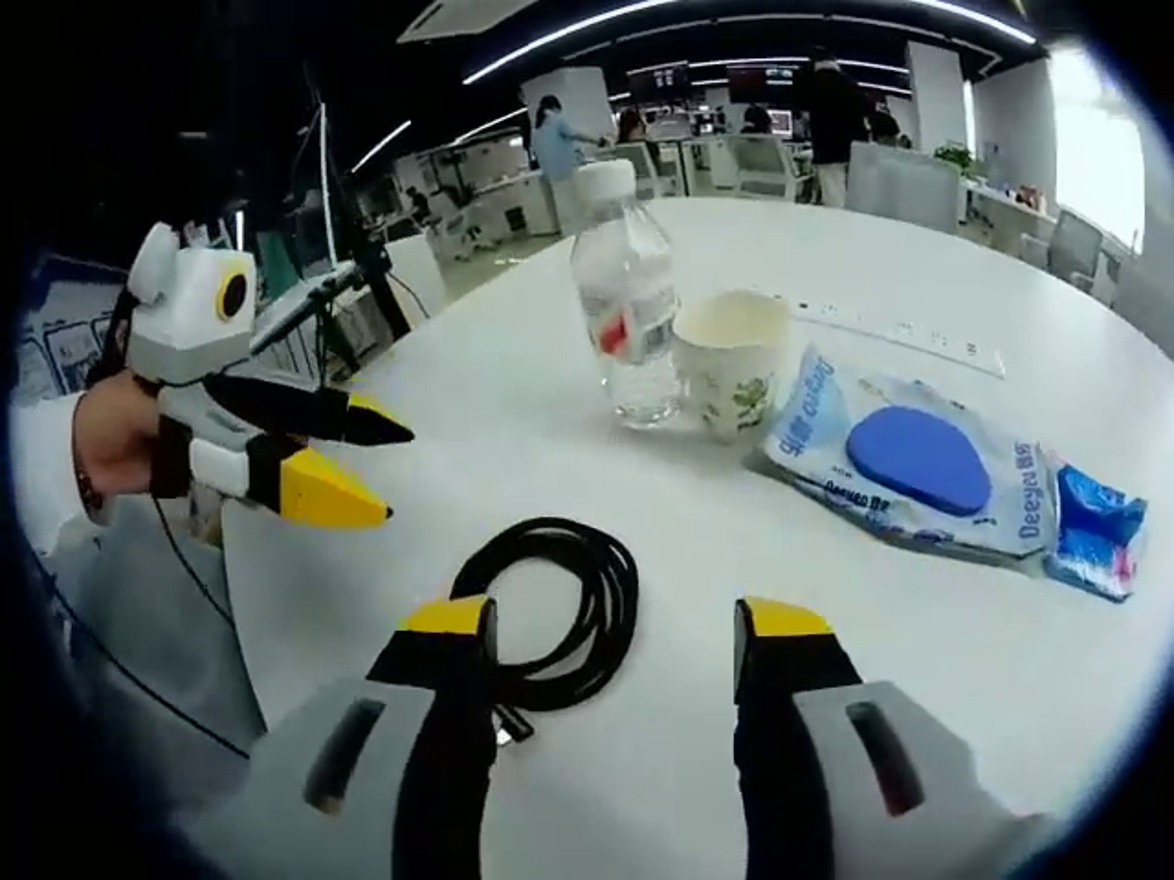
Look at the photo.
Question: With scissors working up from the picture's bottom, which of the cap seen at column 606, row 182 or the paper cup do they reach first?
Answer: the paper cup

Question: If this photo were flipped left to right, which half would the white power strip appear in, right or left?
Answer: left

Question: Pulled directly away from the camera, would the cap seen at column 606, row 182 lead the way ahead of the white power strip?
Answer: no

Question: Reading the photo as a north-up map, which of the paper cup or the cap seen at column 606, row 182 would you reach first when walking in from its southern edge?
Answer: the paper cup

Question: In normalised coordinates running from -1 at the left edge to +1 at the right edge, is the white power strip's horizontal coordinate positive or negative?
Answer: positive

